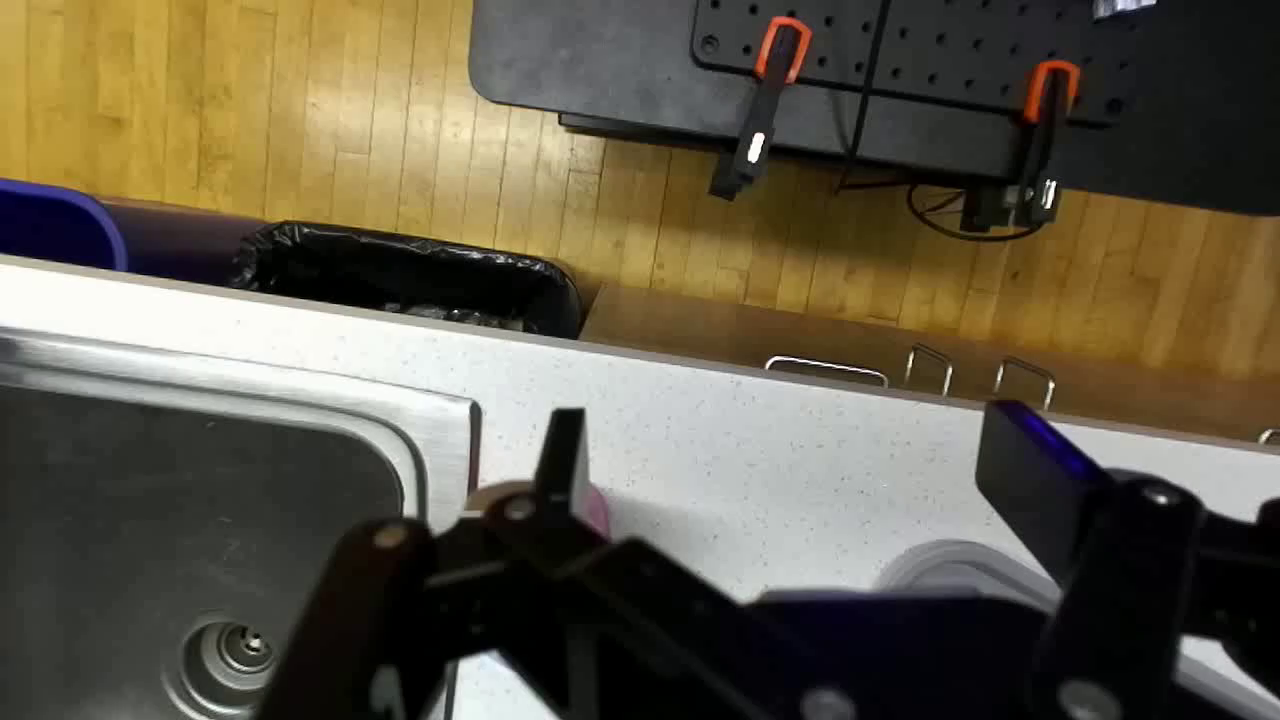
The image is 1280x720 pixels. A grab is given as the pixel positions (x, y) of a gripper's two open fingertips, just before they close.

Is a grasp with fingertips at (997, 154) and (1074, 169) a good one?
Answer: Yes

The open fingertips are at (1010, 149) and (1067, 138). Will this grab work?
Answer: Yes

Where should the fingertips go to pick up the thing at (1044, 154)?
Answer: [[995, 170], [1076, 136]]

